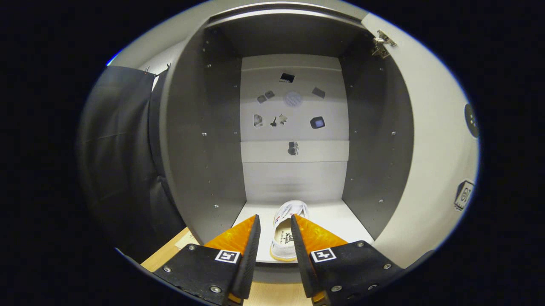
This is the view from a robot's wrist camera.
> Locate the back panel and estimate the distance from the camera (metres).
(293, 170), 0.445 metres
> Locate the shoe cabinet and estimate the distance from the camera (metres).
(199, 140), 0.217 metres
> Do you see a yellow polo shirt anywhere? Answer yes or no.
no
